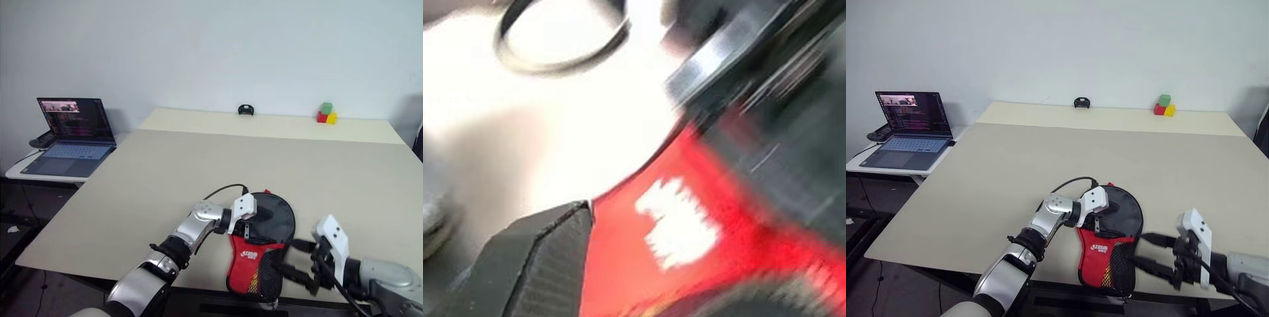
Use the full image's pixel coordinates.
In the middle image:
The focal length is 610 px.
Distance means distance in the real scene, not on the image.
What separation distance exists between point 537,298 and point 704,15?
0.155m

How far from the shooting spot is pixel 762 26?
0.184 meters

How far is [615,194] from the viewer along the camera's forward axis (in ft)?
0.723

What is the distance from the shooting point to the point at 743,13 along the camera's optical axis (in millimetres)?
188

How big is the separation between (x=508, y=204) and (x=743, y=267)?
136 millimetres

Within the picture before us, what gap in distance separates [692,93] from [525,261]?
0.126 metres

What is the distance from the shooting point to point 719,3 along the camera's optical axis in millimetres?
199

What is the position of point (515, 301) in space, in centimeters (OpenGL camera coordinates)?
(-1.3, -1.6, -7.0)

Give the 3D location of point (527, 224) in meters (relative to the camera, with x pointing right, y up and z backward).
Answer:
(-0.015, -0.009, -0.086)

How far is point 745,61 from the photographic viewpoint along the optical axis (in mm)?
189

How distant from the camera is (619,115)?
0.933 feet

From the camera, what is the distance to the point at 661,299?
0.626 ft

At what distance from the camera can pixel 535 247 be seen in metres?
0.079
